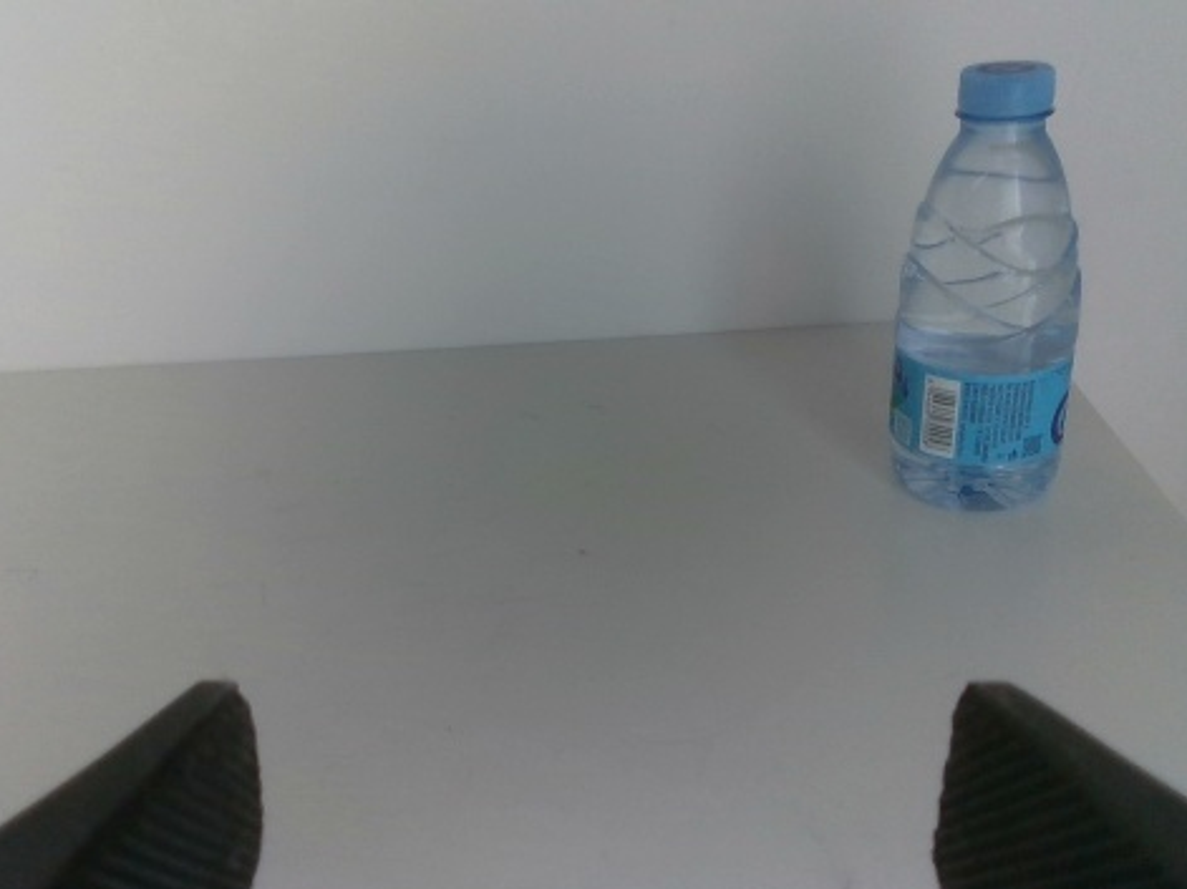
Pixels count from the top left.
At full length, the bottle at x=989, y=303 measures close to 163 mm.
